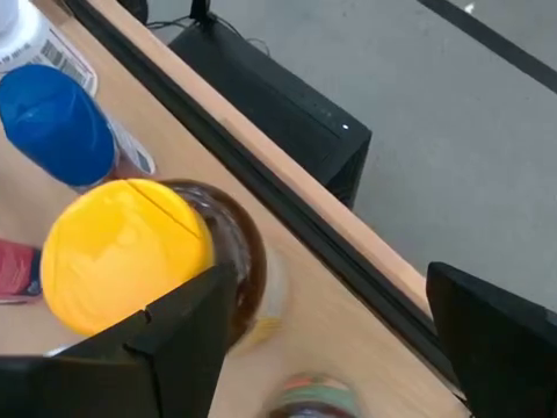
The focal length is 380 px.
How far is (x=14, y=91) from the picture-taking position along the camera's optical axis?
7.25 inches

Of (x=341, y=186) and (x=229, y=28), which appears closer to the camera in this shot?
(x=341, y=186)

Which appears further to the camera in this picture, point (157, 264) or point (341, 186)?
point (341, 186)

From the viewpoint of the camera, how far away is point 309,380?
0.677 feet

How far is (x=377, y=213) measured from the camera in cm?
113.4

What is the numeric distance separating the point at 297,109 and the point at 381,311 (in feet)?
1.781

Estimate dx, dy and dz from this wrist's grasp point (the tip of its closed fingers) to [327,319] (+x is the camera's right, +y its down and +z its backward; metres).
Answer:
(0.013, 0.048, -0.118)

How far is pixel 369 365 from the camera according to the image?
21.6cm

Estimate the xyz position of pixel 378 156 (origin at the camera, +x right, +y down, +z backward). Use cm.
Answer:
(32.1, -16.8, -118.3)

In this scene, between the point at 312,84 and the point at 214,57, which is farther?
the point at 312,84

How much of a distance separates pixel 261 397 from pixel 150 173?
15.2 cm

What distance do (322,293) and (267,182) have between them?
9.6 cm

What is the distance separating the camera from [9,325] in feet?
0.819

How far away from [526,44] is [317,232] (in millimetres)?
1397

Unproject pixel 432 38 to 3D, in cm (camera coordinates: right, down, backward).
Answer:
(53.8, -59.3, -128.1)

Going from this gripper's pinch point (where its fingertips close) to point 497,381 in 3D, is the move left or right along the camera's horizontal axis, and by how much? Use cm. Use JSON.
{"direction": "right", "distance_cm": 2.7}

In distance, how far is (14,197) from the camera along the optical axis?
0.904 ft

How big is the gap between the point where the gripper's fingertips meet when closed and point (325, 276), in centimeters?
12.7

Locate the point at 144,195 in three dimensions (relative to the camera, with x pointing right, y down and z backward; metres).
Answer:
(-0.040, -0.004, -0.115)

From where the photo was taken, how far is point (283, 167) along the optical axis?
0.980 feet

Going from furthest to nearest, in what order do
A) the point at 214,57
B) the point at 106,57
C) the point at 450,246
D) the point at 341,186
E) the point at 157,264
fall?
the point at 450,246 > the point at 214,57 > the point at 341,186 > the point at 106,57 > the point at 157,264

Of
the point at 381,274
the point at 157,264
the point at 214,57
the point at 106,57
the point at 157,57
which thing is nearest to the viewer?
the point at 157,264

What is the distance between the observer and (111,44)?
0.338 meters

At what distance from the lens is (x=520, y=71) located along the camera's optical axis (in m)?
1.210

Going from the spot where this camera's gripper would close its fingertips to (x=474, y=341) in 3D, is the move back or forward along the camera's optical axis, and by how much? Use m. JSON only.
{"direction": "back", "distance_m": 0.028}

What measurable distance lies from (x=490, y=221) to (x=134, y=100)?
109.3cm

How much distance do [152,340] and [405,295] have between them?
8.74 inches
